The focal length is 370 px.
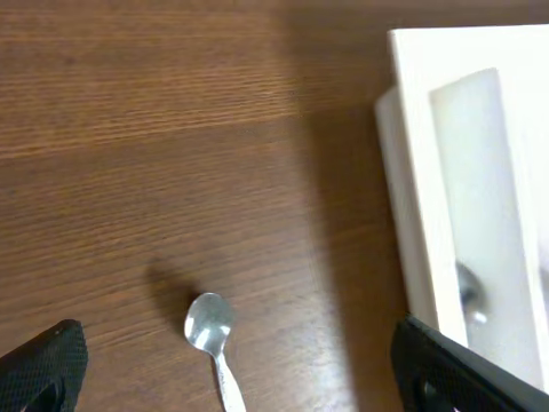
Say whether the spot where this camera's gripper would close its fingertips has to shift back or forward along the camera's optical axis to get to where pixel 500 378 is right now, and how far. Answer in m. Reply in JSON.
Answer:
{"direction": "back", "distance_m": 0.028}

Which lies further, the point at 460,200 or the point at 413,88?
the point at 460,200

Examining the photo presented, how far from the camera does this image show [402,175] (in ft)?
0.809

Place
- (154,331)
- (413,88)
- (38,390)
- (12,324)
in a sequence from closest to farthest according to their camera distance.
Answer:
(38,390) → (12,324) → (154,331) → (413,88)

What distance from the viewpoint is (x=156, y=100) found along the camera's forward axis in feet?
0.644

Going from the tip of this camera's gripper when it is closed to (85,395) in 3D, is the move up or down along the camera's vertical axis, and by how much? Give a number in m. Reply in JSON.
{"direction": "down", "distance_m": 0.061}

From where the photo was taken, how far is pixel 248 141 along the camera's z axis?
22.1 centimetres

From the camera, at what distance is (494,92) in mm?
252

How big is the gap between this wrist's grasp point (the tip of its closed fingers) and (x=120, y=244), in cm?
11.7

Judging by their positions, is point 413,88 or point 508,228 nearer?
point 413,88

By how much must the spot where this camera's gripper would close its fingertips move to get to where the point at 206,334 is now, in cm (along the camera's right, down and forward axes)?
(-2.8, 3.7, 10.7)

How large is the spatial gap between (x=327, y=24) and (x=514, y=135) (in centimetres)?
14.3

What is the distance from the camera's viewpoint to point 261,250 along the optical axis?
0.225 m

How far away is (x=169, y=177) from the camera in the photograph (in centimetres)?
19.9

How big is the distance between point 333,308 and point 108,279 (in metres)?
0.143

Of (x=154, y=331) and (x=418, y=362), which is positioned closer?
(x=418, y=362)

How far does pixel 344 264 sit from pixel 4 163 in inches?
8.05

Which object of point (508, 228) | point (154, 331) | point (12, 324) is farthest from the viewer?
point (508, 228)

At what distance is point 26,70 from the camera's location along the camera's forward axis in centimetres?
16.7

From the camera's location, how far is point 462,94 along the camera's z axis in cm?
26.2

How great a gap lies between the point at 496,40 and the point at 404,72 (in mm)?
92

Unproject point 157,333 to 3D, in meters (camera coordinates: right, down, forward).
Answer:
(-0.063, 0.069, 0.194)

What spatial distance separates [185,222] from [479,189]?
0.202 m

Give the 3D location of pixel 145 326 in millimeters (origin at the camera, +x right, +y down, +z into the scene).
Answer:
(-69, 64, 192)

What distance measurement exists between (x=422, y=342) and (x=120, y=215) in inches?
6.07

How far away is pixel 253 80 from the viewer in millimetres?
224

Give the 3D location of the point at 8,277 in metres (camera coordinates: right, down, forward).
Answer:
(-0.125, 0.034, 0.162)
